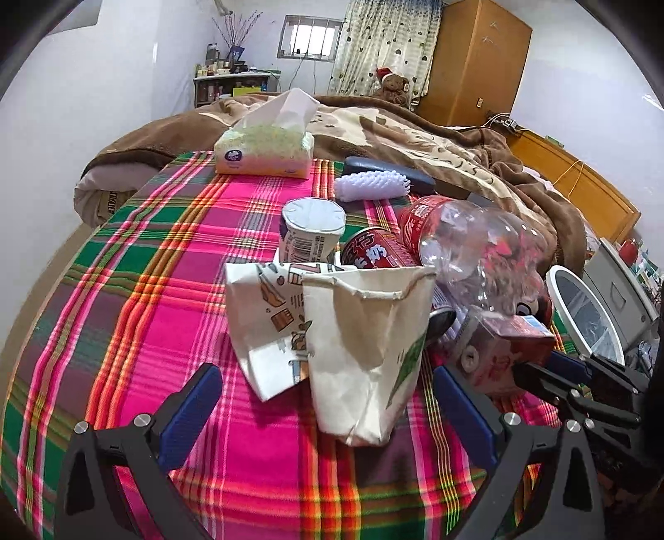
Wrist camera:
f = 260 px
Looking at pixel (376,364) and pixel (517,151), what sits nearer the lens is pixel (376,364).
Looking at pixel (372,117) and pixel (211,450), the camera sits closer to pixel (211,450).
Measured from the camera, pixel (408,504) is 0.099 m away.
Pixel (370,167) sits 0.343 m from the camera.
